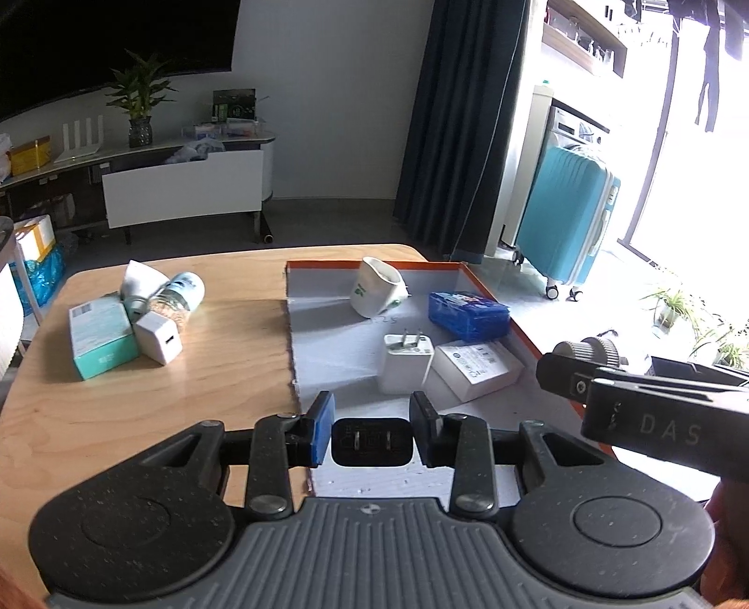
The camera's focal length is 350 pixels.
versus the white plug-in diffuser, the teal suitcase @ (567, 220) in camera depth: farther
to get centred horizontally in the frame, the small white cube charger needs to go right.
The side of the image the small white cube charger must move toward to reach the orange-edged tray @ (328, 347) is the right.
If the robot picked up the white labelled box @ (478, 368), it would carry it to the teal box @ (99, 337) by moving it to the left in the frame.
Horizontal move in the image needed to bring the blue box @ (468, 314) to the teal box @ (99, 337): left.
